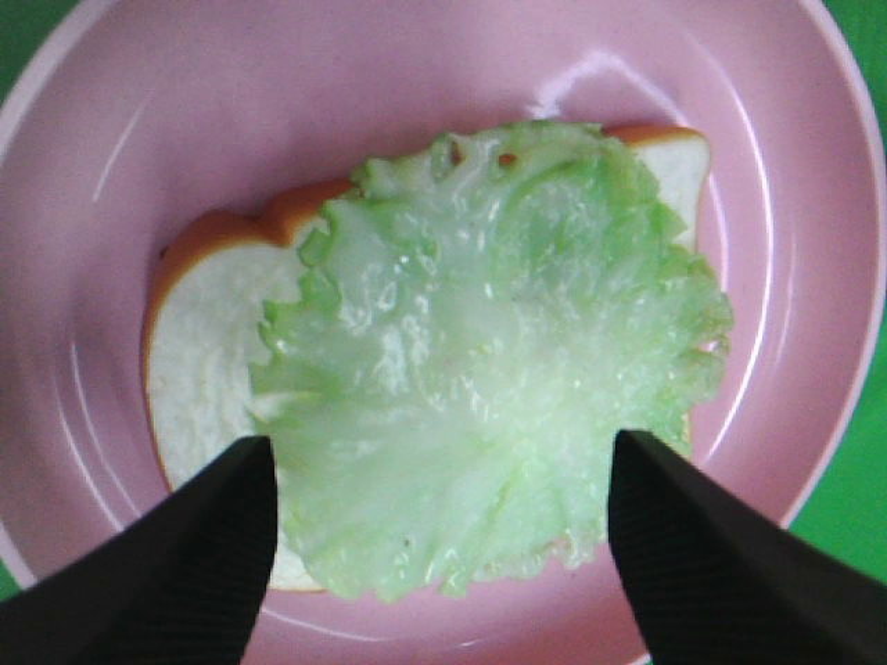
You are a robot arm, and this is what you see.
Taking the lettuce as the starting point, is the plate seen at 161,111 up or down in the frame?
up

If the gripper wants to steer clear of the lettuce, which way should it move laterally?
left

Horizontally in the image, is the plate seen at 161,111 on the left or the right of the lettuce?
left

